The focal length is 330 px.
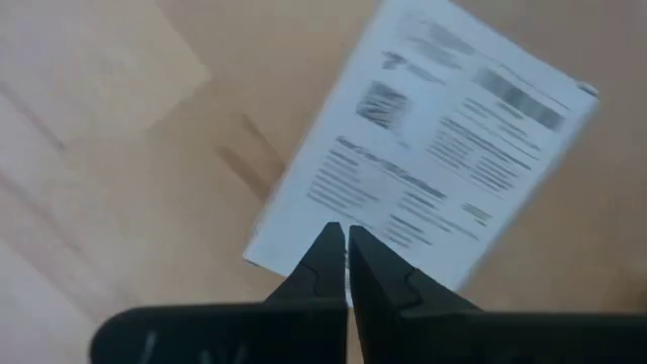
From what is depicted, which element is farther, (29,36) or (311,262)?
(29,36)

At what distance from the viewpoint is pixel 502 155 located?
0.127 metres

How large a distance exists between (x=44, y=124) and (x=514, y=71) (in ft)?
0.588

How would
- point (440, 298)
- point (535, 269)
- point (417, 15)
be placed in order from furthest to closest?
1. point (535, 269)
2. point (417, 15)
3. point (440, 298)

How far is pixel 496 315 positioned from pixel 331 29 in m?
0.107

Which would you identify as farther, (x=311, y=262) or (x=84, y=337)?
(x=84, y=337)

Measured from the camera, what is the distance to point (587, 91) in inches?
4.85

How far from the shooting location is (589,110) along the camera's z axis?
0.411 feet

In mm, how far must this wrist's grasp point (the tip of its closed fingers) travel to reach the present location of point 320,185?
28

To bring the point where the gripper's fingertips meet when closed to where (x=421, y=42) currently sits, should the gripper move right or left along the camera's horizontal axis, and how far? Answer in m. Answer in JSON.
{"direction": "right", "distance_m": 0.024}

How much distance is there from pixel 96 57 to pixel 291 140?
77mm

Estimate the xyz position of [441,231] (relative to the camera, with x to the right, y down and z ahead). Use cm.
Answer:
(4.7, 2.0, 13.1)

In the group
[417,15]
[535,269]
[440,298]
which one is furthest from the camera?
[535,269]

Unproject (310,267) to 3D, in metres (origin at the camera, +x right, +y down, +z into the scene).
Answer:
(-0.003, 0.018, 0.070)

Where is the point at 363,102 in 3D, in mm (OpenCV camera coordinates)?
(15, -29, 120)

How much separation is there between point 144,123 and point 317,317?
0.395ft

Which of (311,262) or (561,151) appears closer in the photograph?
(311,262)

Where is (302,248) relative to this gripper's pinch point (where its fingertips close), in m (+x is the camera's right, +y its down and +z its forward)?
(-0.019, 0.009, 0.027)

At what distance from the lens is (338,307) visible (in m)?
0.036

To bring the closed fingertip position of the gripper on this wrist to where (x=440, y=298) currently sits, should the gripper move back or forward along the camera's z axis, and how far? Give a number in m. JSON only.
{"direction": "back", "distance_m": 0.049}

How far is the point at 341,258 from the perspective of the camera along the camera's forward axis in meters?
0.075

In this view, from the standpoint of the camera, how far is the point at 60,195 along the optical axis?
13.6 centimetres

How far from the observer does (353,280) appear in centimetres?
8.6

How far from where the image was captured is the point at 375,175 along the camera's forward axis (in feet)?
0.409

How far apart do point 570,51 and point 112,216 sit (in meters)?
0.191

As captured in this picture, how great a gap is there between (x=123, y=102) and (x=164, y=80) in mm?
18

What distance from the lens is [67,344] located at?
159 millimetres
